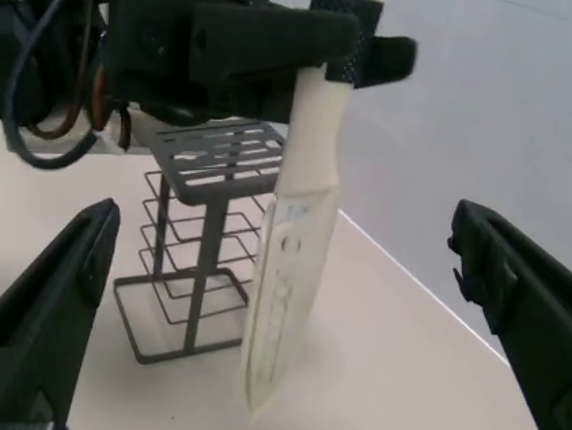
Guess how far the surface at x=478, y=113 is from the lens. Report lengths in m. Format: JSON
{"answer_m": 0.588}
Guess how far the surface at x=417, y=267 is from the lens. Report lengths in m. Format: JSON
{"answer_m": 0.663}
Guess how far the surface at x=351, y=143 is from the lens. Report lengths in m. Format: JSON
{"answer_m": 0.803}
Guess how far the surface at x=542, y=283 is from the lens. Report lengths in m. Format: JSON
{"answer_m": 0.093}
Guess how far the surface at x=438, y=279 is from the lens. Report lengths in m. Format: JSON
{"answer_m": 0.639}
Guess how far the surface at x=521, y=218 is from the lens. Report lengths in m. Format: JSON
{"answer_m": 0.545}
